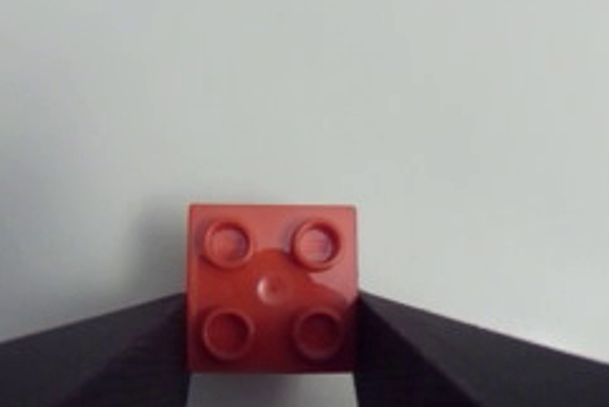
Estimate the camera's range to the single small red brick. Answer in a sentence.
It's 10.8 centimeters away.
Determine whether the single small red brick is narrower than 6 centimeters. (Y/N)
Y
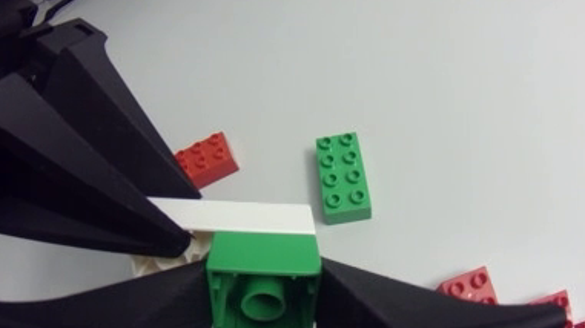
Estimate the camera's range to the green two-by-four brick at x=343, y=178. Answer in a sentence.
It's 23.6 centimeters away.
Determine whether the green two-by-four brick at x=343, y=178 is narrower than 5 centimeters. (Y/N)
Y
